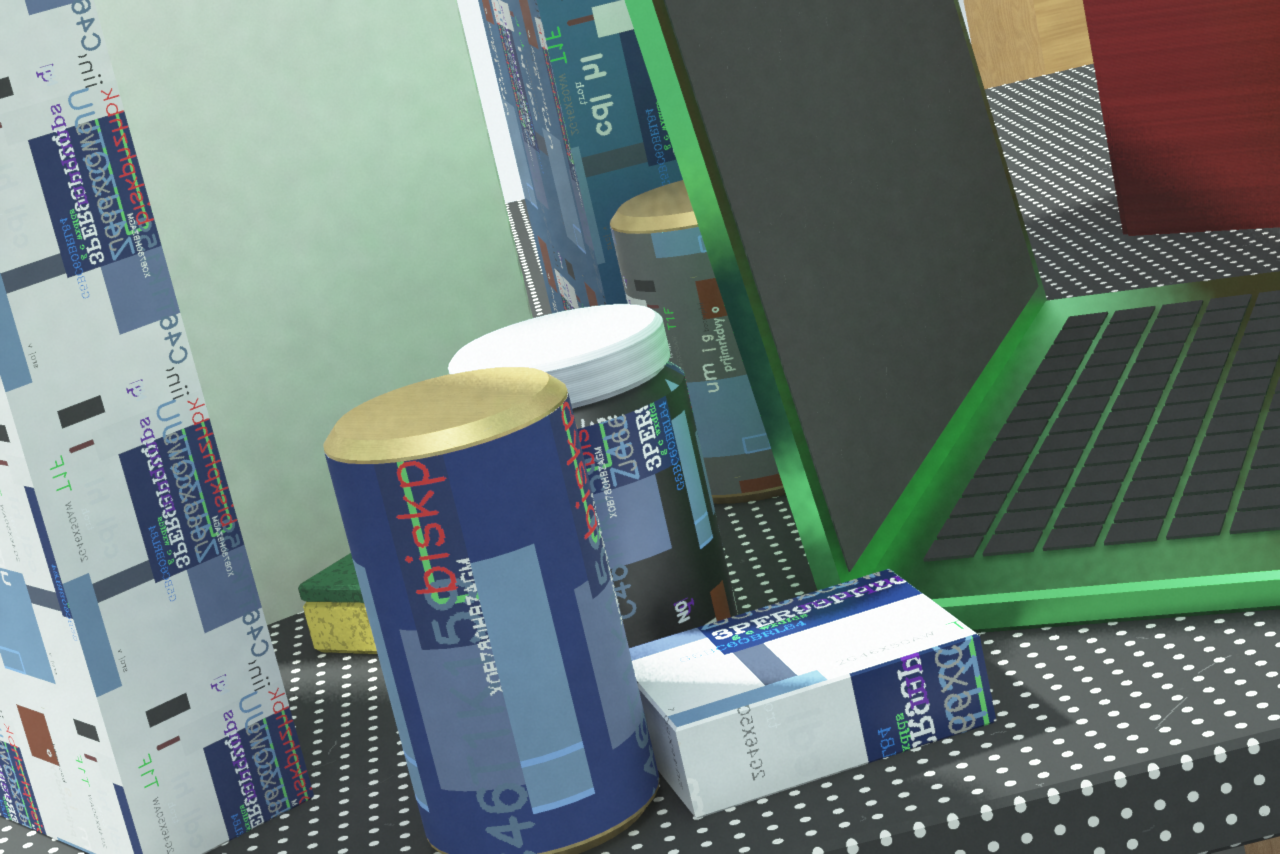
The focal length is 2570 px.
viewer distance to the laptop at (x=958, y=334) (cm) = 94.5
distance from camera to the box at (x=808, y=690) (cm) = 68.8
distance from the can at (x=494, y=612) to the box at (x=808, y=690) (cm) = 9.0
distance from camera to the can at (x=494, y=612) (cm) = 66.0
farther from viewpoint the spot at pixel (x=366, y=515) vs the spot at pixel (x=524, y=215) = spot at pixel (x=524, y=215)
